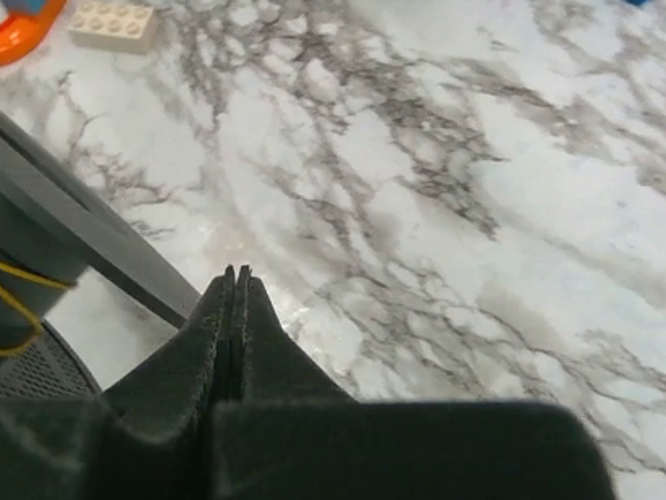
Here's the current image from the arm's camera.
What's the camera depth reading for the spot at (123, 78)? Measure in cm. 46.8
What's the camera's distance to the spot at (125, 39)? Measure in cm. 46.1
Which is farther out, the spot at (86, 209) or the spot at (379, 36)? spot at (379, 36)
